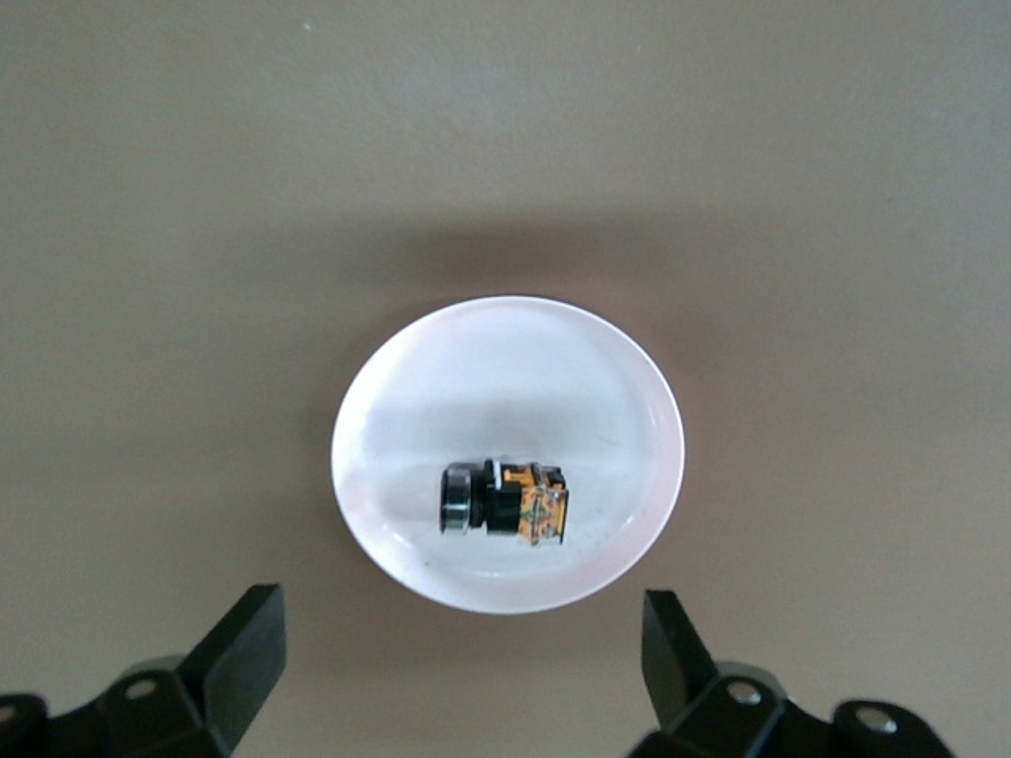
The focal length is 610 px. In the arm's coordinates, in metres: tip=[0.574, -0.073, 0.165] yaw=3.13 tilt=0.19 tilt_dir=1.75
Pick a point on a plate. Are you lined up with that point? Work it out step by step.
Plate: at (522, 379)
Where the gripper would land: (473, 397)
Error right in the image ≈ 0.026 m
Error up in the image ≈ 0.009 m
Image right, in the arm's axes = (cos(yaw), sin(yaw)) = (cos(3.13), sin(3.13)) = (-1.000, 0.012)
Image up, in the arm's axes = (-sin(yaw), cos(yaw)) = (-0.012, -1.000)
Move = error right × image right + error up × image up = 0.026 × (-1.000, 0.012) + 0.009 × (-0.012, -1.000) = (-0.026, -0.009) m
Target = tip + move = (0.574, -0.073) + (-0.026, -0.009) = (0.548, -0.082) m
Length of the move = √((-0.026)² + (-0.009)²) = 0.028 m
Lined up (within 0.02 m)? 0.028 ≥ 0.02, so no
